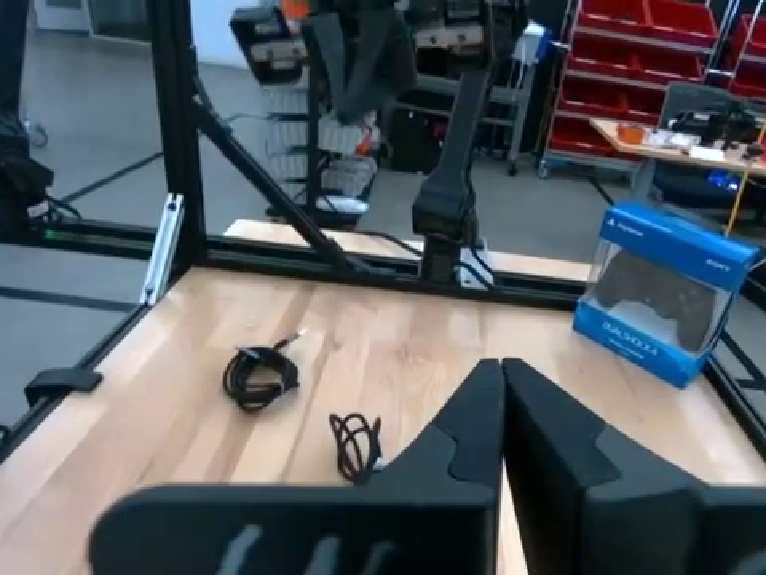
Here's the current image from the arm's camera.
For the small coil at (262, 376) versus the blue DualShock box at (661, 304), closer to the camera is the small coil.
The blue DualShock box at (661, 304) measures 17.2cm across.
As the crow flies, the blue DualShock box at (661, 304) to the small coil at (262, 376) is 48.6cm.
